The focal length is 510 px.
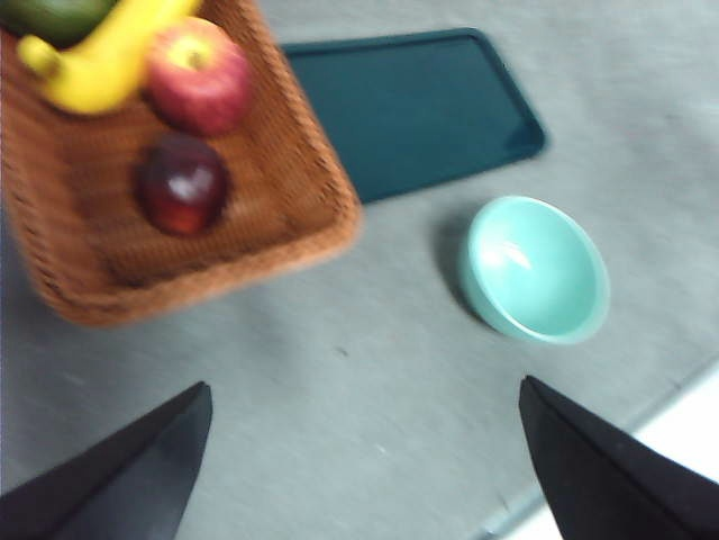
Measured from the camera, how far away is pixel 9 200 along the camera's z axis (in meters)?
0.279

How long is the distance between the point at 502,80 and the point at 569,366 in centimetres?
30.9

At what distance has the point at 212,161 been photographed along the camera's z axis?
1.049 ft

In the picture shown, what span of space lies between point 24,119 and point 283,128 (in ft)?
0.534

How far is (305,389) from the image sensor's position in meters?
0.356

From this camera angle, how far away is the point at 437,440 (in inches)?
14.77

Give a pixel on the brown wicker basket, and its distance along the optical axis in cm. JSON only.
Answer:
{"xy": [305, 169], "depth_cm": 37.0}

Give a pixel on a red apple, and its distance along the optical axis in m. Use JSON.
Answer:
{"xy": [199, 77], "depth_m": 0.336}

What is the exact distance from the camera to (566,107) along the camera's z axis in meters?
0.578

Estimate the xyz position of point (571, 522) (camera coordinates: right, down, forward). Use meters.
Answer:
(0.039, 0.048, 0.098)

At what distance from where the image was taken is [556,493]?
103 mm

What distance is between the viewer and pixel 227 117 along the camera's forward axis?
0.356 meters

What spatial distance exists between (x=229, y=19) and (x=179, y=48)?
0.080m

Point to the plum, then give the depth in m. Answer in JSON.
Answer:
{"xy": [182, 183], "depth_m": 0.309}

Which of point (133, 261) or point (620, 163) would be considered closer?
point (133, 261)

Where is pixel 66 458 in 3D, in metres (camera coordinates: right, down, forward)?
(-0.173, 0.108, 0.295)

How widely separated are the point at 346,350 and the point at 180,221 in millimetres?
147

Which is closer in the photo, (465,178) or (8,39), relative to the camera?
(8,39)

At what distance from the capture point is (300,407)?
35.0cm

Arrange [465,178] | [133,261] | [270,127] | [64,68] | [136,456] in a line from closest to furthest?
[136,456] < [64,68] < [133,261] < [270,127] < [465,178]

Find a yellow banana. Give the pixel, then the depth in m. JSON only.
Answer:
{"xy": [107, 57], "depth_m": 0.336}
